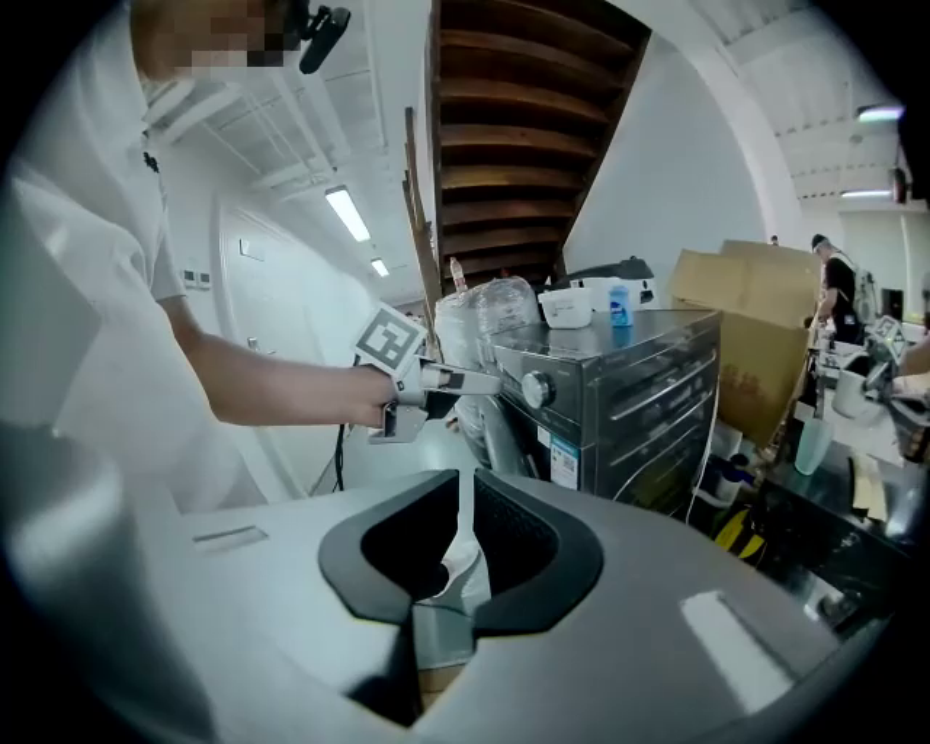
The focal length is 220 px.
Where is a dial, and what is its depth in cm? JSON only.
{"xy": [539, 388], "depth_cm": 35.5}
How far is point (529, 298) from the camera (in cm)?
117.4
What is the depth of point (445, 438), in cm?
181.1
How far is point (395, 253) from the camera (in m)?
3.850
